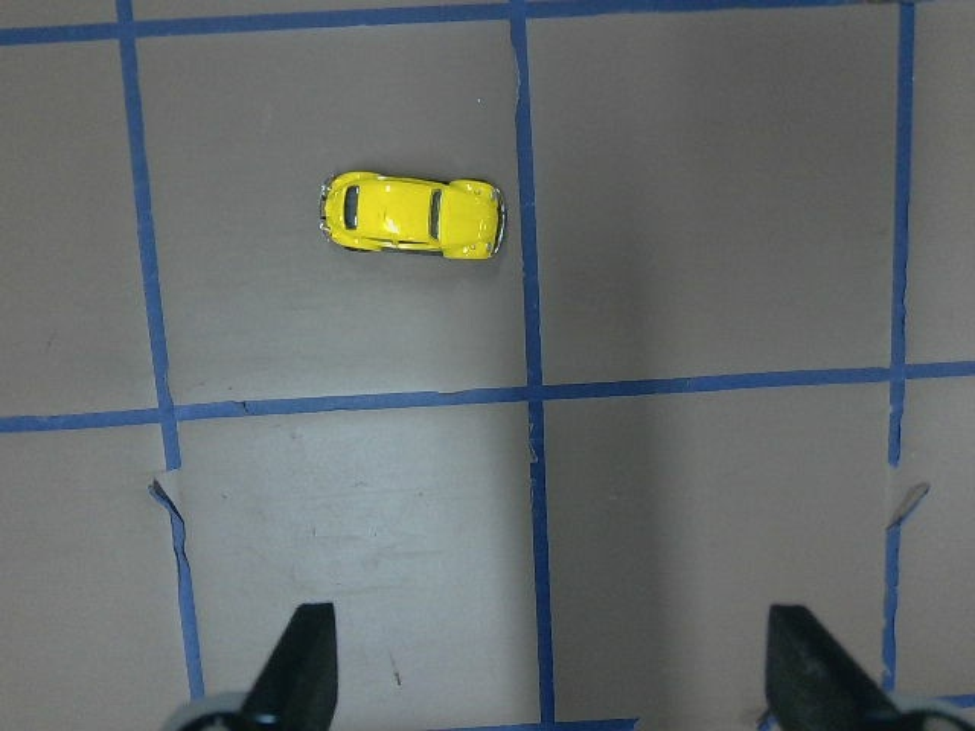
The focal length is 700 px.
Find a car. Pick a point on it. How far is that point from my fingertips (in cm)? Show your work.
Where the fingertips would meet: pixel (546, 621), depth ~ 16.0 cm
Car: pixel (374, 212), depth ~ 42.1 cm
Ahead = object depth - fingertip depth = 42.1 - 16.0 = 26.1 cm
Right of the fingertips ~ -8.4 cm
Down from the fingertips ~ -14.9 cm
Distance = sqrt(ahead**2 + right**2 + down**2) = sqrt(26.1**2 + (-8.4)**2 + (-14.9)**2) = 31.2 cm
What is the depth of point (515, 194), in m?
0.450
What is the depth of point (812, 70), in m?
0.442
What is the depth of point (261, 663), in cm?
48.5
